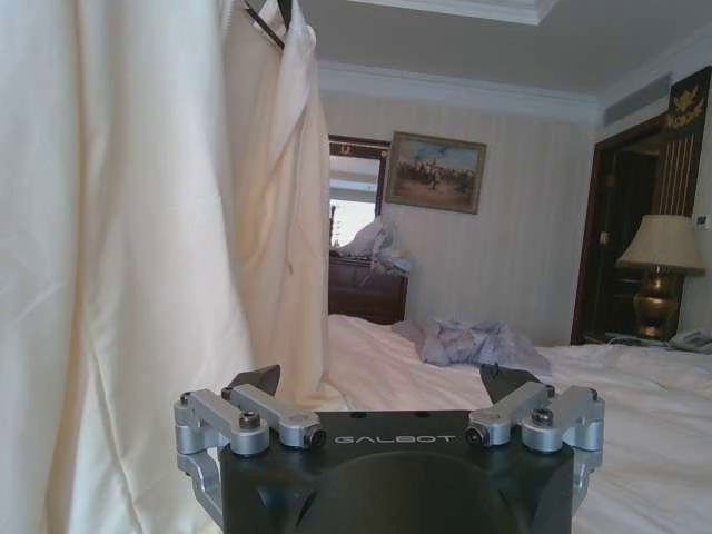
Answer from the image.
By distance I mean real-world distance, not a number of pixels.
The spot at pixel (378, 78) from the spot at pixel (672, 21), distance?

2.03 metres.

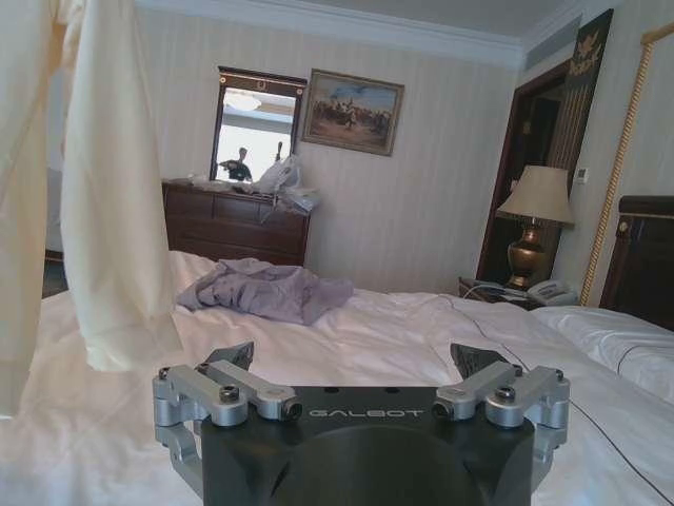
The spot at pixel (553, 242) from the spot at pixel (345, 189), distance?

1.75 metres.

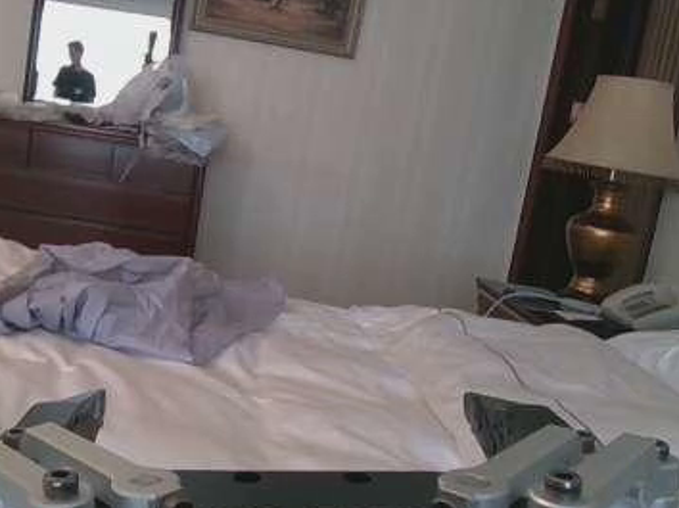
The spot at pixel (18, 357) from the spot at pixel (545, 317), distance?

1.58 metres.

